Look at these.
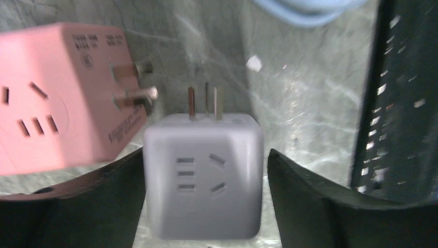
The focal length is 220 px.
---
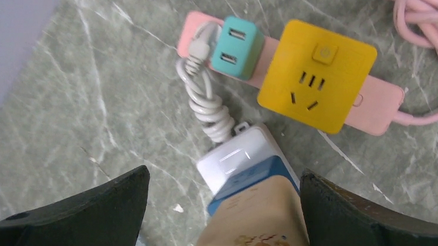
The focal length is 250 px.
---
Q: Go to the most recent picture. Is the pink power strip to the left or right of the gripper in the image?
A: right
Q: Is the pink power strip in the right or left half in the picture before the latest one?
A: left
